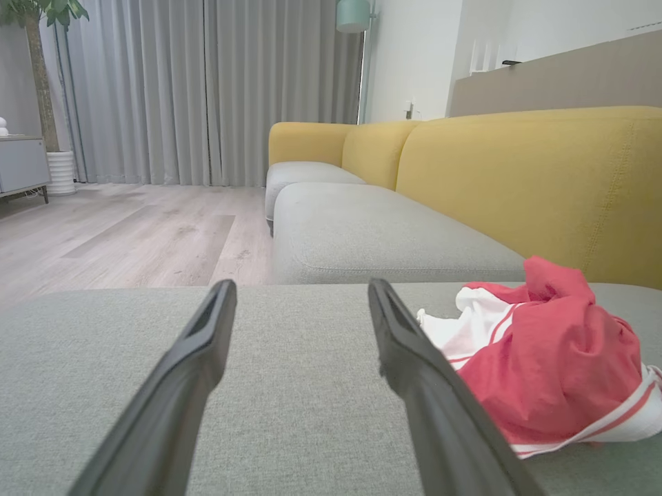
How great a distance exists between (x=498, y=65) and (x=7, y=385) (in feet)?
7.257

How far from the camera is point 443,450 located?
0.215 feet

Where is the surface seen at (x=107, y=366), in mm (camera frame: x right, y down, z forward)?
(-201, 107, 281)

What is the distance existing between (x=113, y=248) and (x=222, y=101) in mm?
2307

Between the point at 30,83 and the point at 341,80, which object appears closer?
the point at 30,83

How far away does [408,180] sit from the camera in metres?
1.622

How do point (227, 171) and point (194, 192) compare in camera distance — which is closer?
point (194, 192)

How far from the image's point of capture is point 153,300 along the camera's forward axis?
401 mm

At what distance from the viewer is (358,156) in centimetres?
235.2

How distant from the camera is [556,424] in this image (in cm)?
21.9

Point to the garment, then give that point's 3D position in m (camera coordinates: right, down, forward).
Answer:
(556, 365), at (0.144, 0.076, 0.223)

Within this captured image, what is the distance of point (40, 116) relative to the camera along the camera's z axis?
253.0 cm

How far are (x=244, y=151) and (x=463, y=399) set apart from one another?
3.753m

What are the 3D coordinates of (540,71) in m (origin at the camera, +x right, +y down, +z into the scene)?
(0.756, -0.636, 1.284)

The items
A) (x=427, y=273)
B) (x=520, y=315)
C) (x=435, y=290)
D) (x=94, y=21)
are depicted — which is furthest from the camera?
(x=94, y=21)

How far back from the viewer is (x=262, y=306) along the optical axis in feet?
1.328

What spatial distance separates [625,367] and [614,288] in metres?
0.429

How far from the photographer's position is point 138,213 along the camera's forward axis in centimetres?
225.2
